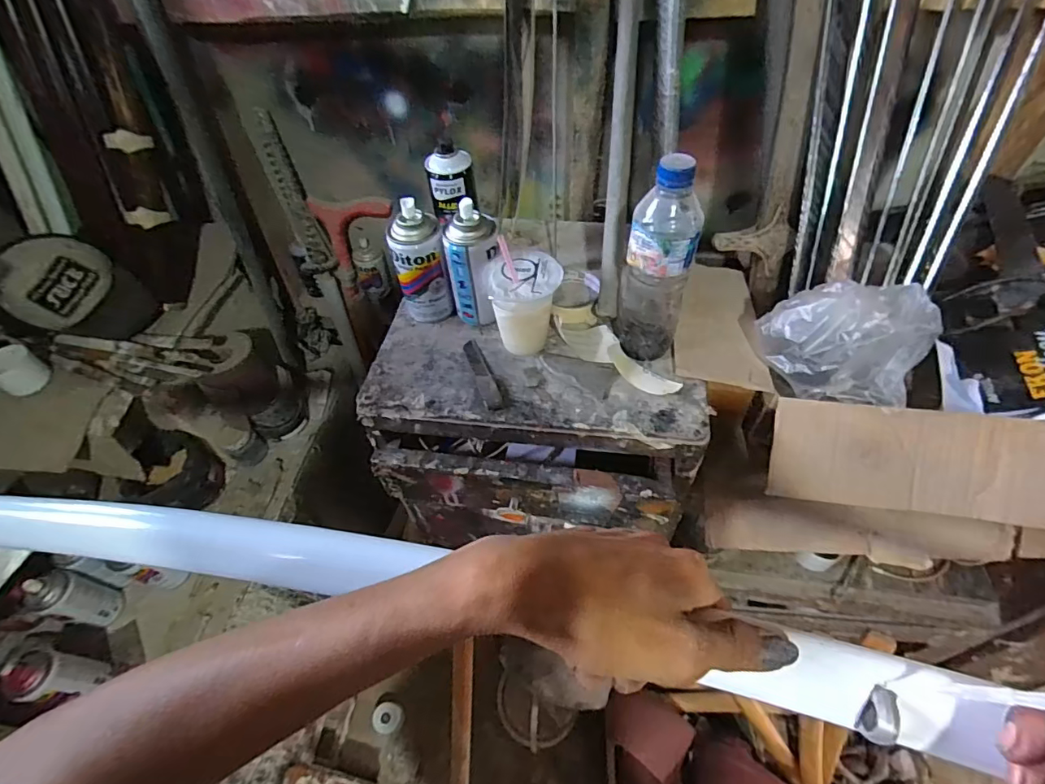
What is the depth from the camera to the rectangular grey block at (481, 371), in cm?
59.5
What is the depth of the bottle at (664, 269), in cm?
52.1
